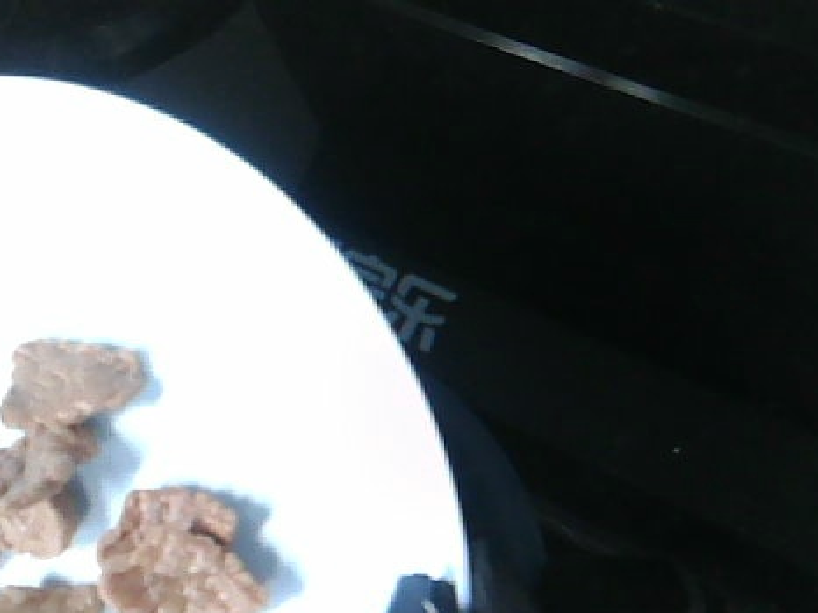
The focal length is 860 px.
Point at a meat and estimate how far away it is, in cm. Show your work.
Position in the image: (65, 382)
Opposite edges: (13, 385), (143, 385)
Apparent span = 143 - 13 = 130 px
Actual span ≈ 2.2 cm
Depth = focal length · actual span / apparent span = 860 · 2.2 / 130 = 14.6 cm
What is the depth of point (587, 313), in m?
0.188
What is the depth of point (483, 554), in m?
0.161
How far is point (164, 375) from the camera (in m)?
0.141
